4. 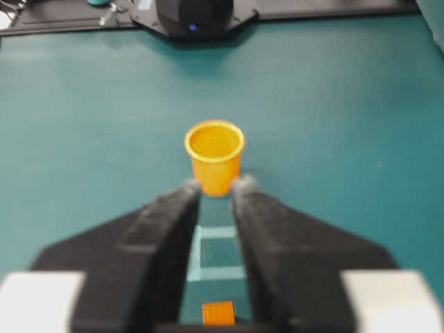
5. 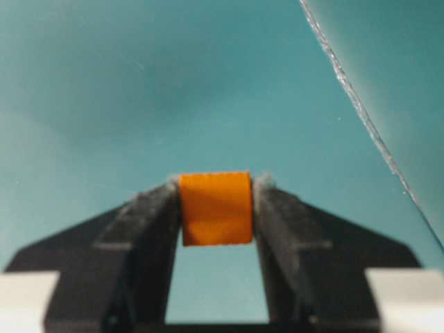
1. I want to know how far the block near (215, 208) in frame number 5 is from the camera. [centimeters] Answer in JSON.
{"value_cm": 14.2}
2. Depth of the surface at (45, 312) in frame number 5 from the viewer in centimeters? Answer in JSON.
{"value_cm": 7.0}
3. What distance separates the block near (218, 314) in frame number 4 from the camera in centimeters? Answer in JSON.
{"value_cm": 35.6}
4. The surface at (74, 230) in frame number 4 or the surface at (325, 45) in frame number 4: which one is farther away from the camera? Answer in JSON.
{"value": "surface at (325, 45) in frame number 4"}
